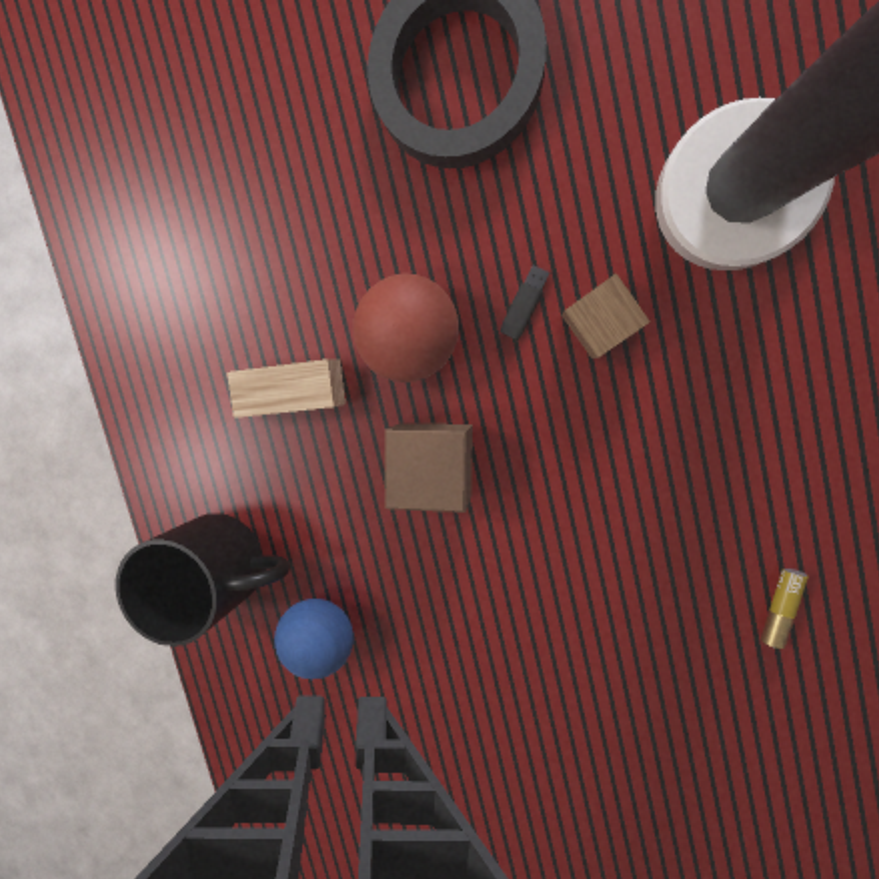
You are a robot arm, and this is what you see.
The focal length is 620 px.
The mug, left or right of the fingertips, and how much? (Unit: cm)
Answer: 15.3 cm left
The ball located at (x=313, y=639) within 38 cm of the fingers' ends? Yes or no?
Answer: Yes
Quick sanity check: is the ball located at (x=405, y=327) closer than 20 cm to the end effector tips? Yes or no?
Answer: No
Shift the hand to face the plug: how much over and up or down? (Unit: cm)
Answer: 9.8 cm right; 3.2 cm up
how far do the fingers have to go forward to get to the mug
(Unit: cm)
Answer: 28.7 cm
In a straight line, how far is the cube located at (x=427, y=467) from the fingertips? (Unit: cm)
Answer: 25.3 cm
